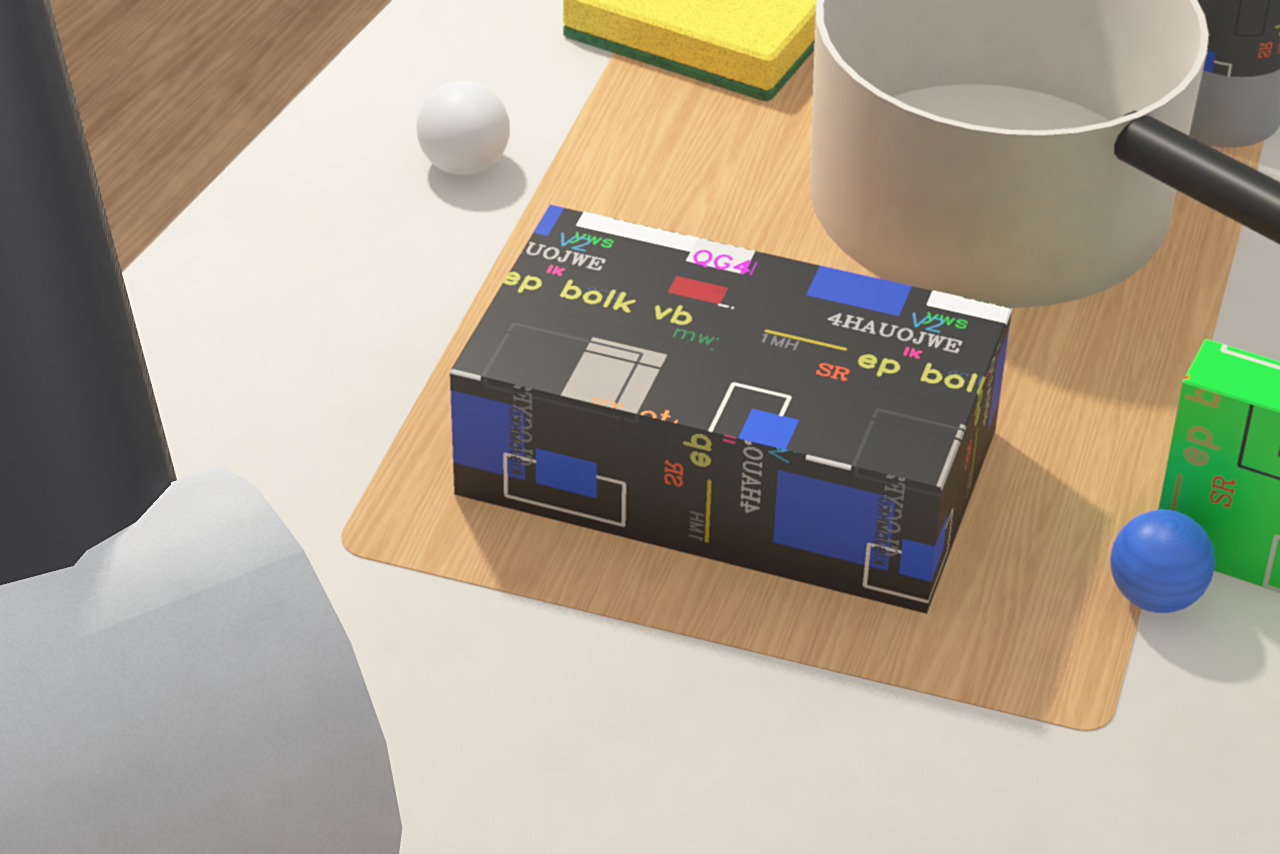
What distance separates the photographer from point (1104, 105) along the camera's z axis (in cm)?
134.5

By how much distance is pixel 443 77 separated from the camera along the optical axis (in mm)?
1372

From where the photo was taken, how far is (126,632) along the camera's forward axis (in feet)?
1.802

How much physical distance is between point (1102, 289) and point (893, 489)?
0.754ft

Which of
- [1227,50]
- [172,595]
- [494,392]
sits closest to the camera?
[172,595]

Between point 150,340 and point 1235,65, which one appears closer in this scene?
point 150,340

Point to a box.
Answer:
[730,405]

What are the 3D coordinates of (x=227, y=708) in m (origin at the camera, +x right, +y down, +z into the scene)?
(-0.079, 0.054, 0.549)

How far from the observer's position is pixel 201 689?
1.797 ft

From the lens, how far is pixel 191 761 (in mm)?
546

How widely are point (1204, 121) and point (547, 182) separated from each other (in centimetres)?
30.7

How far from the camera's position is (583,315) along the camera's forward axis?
1.136 meters

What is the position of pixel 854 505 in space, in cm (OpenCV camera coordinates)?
(8.1, 3.0, 108.6)

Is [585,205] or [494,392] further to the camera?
[585,205]

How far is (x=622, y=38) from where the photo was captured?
4.522 ft

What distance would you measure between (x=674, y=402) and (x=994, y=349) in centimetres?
13.0

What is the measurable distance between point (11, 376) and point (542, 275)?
0.591 metres

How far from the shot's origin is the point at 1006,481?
1168 mm
